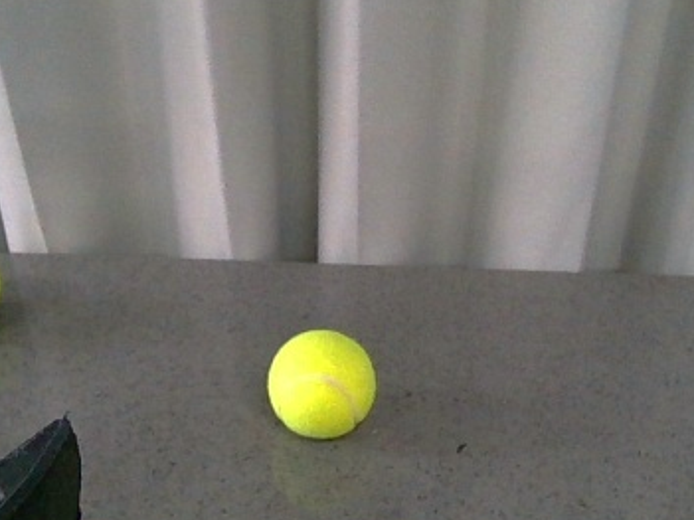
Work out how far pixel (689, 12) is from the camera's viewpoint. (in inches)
24.8
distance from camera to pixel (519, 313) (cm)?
64.8
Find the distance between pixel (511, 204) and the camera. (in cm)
69.2
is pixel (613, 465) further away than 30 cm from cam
yes
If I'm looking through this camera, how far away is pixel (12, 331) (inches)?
23.6
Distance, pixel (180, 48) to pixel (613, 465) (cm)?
42.9
